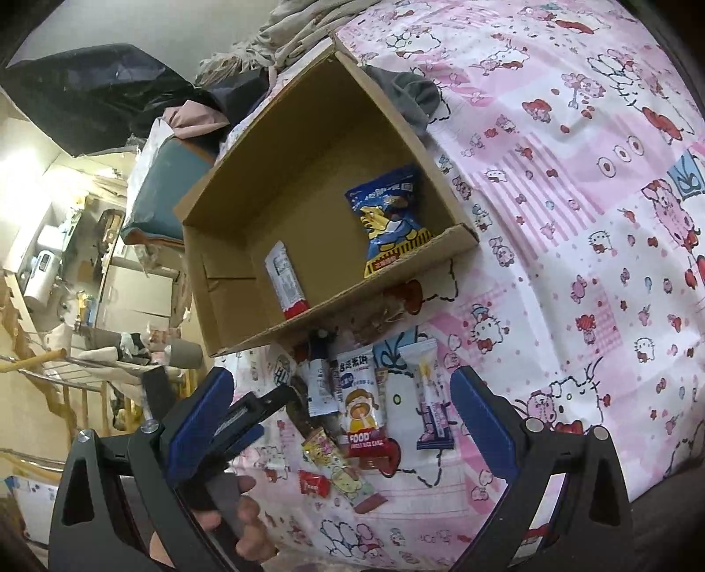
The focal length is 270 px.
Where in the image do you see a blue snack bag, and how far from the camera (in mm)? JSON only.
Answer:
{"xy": [390, 219], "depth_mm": 210}

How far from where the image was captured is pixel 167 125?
2.337 feet

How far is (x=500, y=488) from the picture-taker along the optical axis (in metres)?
0.132

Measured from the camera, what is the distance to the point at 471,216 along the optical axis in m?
0.210

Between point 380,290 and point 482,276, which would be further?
point 380,290

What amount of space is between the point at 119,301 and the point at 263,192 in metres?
2.616

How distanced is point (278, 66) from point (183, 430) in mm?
1101

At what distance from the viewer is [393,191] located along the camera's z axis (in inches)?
8.50

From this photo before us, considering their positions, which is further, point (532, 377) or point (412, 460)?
point (412, 460)

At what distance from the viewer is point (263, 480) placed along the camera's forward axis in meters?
0.296

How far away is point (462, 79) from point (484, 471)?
0.386m

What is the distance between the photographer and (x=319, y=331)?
0.952 feet

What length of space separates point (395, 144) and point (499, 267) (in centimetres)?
15.4

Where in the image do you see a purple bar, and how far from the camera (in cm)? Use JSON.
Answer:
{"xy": [429, 404], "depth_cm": 19.7}

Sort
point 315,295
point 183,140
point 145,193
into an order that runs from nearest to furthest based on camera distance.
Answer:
point 315,295, point 145,193, point 183,140

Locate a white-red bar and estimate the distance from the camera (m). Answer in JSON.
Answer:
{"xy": [285, 281], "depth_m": 0.315}

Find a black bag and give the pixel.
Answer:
[102,97]

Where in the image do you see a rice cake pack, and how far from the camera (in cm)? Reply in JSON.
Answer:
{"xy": [359, 404], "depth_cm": 21.4}

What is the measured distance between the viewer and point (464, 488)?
0.492 feet

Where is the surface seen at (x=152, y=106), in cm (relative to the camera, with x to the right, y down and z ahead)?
(-73.9, -72.9, 67.5)

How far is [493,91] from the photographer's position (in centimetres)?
18.9

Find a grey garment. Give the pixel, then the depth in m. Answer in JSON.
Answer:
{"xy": [414, 97], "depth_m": 0.239}

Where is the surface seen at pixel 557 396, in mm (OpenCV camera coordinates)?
(146, 70, 130)
